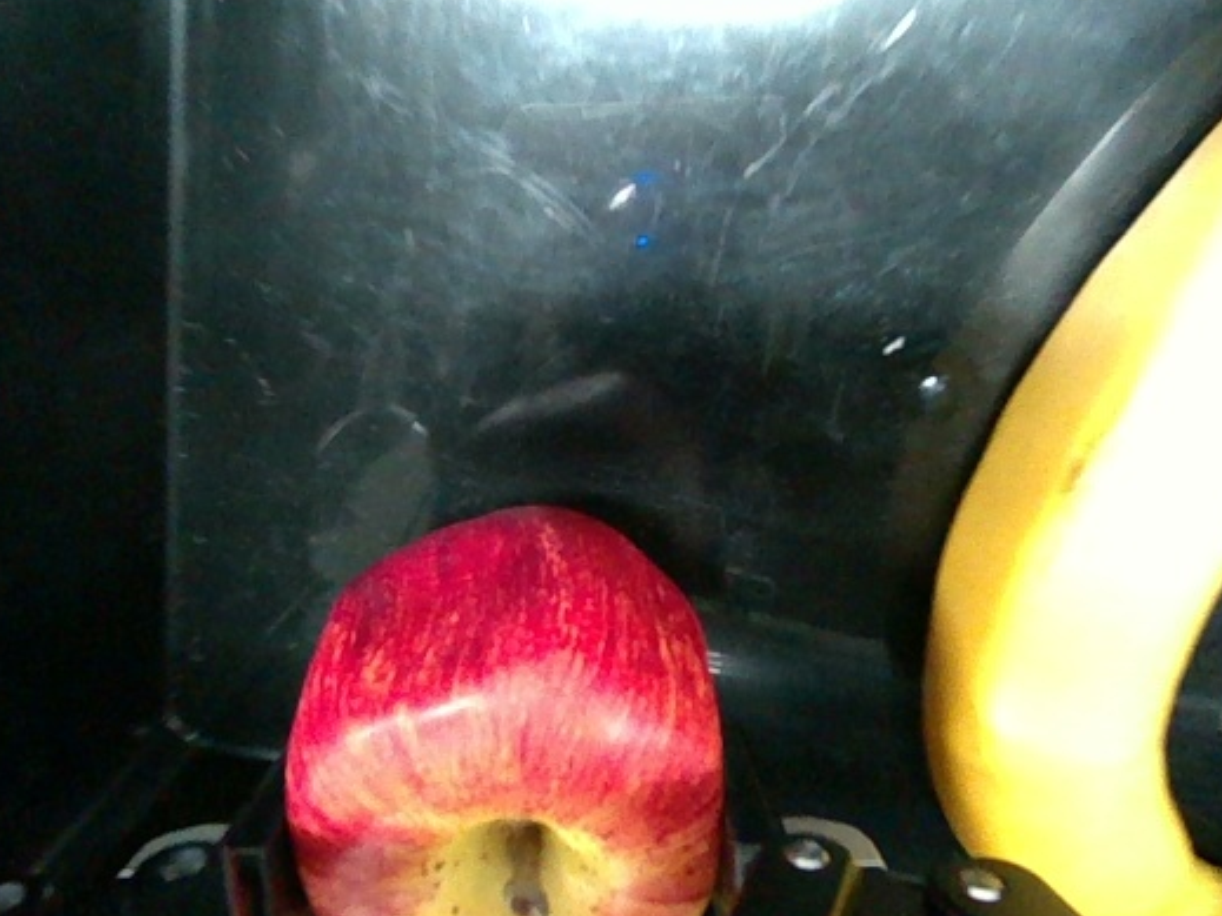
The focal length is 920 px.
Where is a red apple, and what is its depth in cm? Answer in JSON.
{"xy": [509, 745], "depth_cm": 11.7}
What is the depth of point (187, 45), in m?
0.159
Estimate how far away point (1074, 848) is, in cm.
14.5
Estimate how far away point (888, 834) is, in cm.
19.3
